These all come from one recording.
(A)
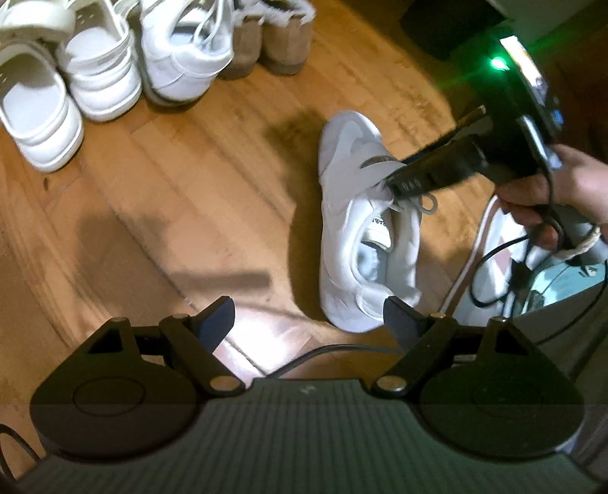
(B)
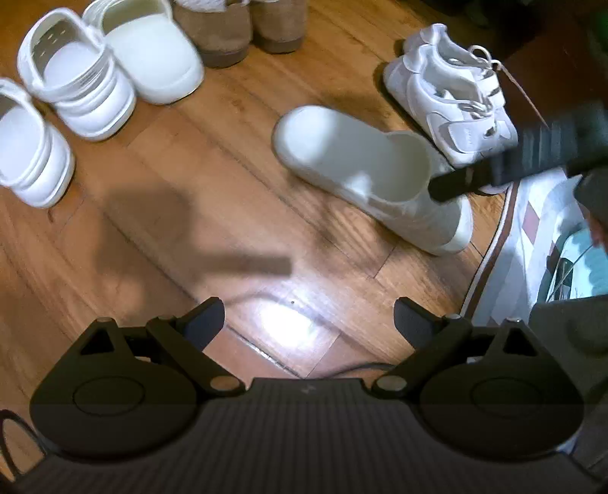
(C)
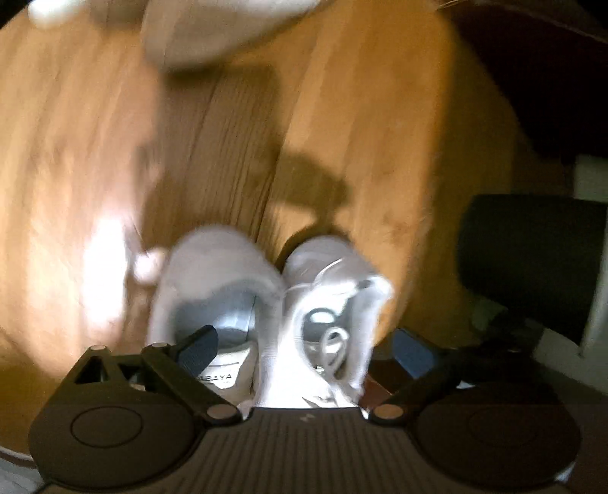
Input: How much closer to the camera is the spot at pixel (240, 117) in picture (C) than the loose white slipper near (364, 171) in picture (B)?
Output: 64mm
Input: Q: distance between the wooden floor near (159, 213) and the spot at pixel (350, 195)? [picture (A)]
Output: 187mm
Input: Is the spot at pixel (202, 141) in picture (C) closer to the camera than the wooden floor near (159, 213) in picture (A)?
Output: yes
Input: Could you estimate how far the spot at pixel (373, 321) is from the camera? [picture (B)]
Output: 302mm
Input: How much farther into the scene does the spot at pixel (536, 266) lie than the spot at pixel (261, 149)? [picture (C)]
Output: 82mm
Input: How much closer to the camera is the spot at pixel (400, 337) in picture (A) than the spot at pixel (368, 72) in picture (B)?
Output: 229mm
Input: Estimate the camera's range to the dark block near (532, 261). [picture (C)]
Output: 315mm
